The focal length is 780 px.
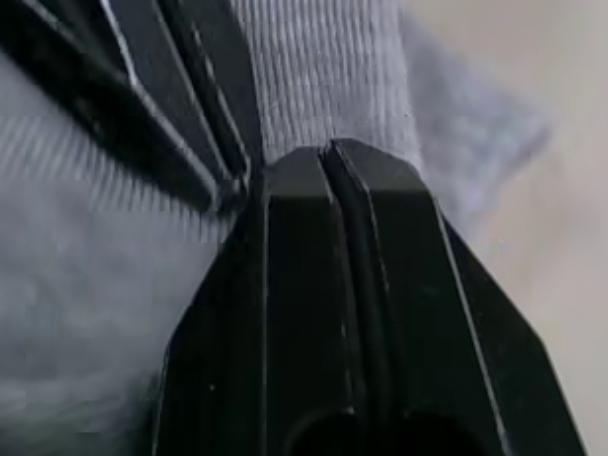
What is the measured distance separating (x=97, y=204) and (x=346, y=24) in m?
0.05

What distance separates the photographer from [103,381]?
0.07m

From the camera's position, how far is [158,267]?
94 millimetres

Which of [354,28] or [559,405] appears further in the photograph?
[354,28]

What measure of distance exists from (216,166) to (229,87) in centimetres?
1.1

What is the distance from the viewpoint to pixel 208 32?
103 millimetres

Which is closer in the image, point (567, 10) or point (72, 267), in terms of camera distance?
point (72, 267)

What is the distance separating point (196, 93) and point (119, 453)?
1.91 inches

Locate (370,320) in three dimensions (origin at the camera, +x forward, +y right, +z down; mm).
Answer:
(63, 5, 7)

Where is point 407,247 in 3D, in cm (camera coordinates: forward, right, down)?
(6.8, 0.9, 0.2)

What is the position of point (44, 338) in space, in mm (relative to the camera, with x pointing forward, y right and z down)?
(79, -26, 11)

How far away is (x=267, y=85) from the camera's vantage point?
0.370ft

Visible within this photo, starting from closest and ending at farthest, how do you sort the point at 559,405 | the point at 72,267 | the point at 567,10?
the point at 559,405 < the point at 72,267 < the point at 567,10

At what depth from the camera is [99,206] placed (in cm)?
9.7

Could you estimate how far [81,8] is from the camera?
94 millimetres

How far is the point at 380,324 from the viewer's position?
0.06 metres

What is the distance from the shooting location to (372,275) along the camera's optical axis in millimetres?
66

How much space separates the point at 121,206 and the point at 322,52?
38mm

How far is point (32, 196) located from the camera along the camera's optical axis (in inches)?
3.75

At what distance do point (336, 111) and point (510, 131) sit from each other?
27mm

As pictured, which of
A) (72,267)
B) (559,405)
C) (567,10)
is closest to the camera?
(559,405)

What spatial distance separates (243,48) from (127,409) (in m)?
0.05

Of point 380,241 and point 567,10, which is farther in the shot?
point 567,10
